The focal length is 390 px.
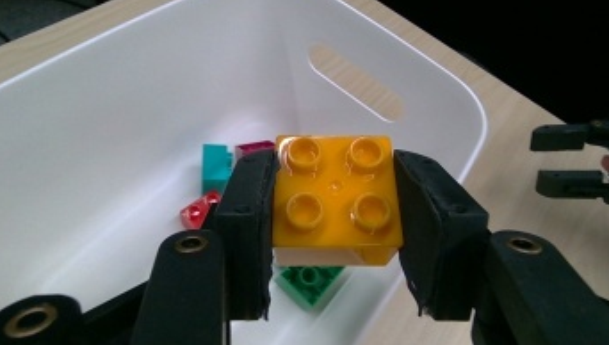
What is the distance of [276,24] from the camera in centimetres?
27.6

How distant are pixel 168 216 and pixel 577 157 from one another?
43.3 cm

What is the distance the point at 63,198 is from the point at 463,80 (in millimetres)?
427

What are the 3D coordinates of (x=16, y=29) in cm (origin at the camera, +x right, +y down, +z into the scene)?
(-89.7, -44.7, 117.2)

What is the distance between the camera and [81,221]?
0.862ft

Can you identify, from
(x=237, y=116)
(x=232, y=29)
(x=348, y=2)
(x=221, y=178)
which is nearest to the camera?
(x=232, y=29)

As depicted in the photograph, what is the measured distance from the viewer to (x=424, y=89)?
0.787 ft

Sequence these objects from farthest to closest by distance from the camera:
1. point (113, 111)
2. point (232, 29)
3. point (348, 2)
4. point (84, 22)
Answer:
1. point (348, 2)
2. point (84, 22)
3. point (232, 29)
4. point (113, 111)

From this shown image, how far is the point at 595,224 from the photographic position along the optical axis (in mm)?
382

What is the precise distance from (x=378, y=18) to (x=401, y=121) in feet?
0.920

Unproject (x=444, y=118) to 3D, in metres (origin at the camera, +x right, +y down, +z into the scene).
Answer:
(0.087, -0.034, 0.240)

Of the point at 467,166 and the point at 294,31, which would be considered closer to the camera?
the point at 467,166

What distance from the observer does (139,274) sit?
27.1 cm

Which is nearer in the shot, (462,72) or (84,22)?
(84,22)

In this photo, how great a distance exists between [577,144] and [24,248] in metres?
0.414

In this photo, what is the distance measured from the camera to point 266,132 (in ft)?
1.155

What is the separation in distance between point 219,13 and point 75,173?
5.30 inches

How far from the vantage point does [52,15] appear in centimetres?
122.8

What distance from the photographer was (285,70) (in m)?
0.307

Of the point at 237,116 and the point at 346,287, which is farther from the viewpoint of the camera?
the point at 237,116

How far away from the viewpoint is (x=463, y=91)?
0.725 ft

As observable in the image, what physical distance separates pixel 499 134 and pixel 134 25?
0.379 m

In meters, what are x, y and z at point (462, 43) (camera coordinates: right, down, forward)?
(0.306, -0.251, 0.742)
